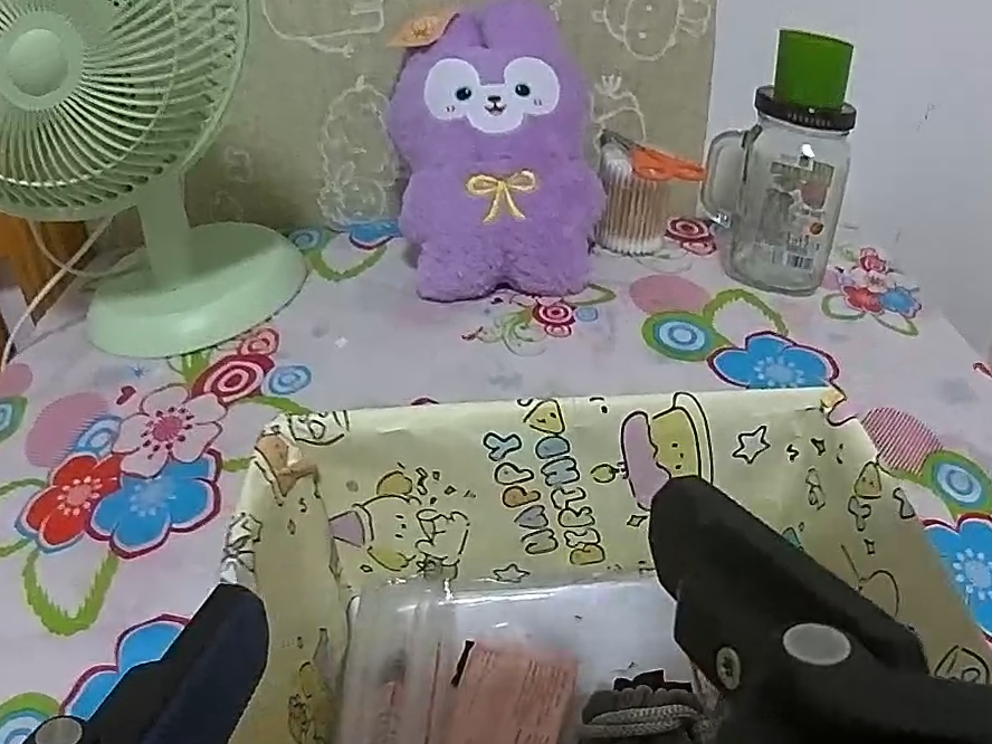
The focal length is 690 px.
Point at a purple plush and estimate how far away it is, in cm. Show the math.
Location: (504, 198)
Opposite edges: (405, 161), (584, 140)
Span in pixels = √((584 − 405)² + (161 − 140)²) = 180 px
Actual span ≈ 12.3 cm
Distance = focal length × actual span / span in pixels = 690 × 12.3 / 180 = 47.1 cm
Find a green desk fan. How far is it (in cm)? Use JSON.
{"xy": [75, 7], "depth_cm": 23.8}
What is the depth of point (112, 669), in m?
0.235
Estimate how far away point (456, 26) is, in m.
0.444
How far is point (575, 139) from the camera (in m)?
0.449
